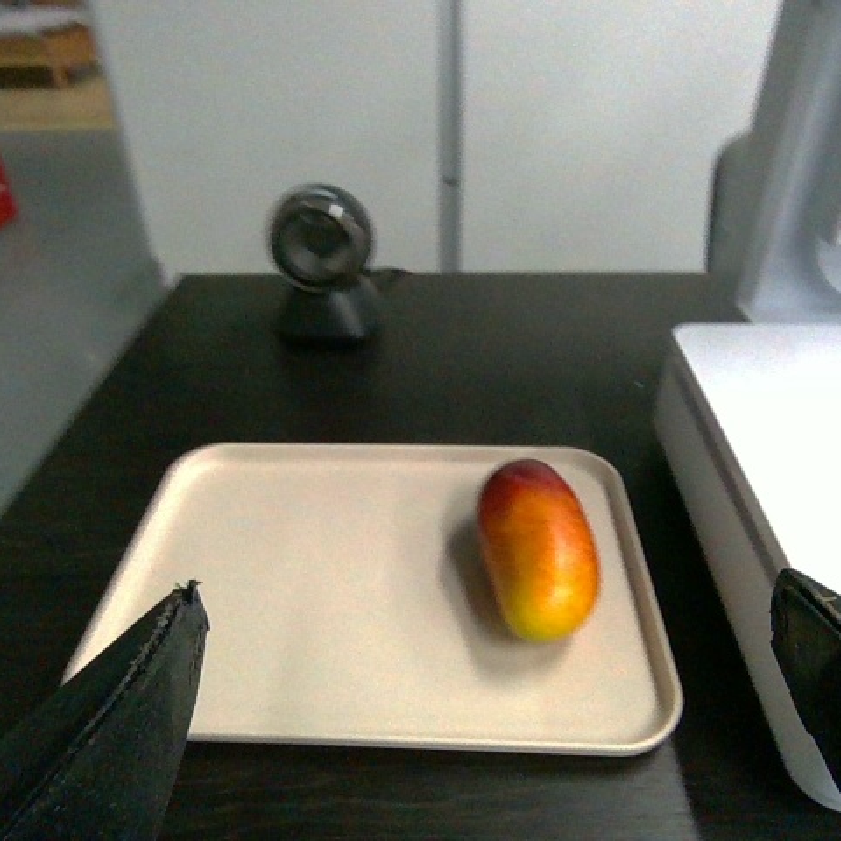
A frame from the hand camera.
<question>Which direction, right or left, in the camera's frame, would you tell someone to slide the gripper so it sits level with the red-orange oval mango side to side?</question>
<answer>right</answer>
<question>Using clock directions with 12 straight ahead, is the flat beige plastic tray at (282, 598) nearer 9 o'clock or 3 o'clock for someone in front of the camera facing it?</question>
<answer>3 o'clock</answer>
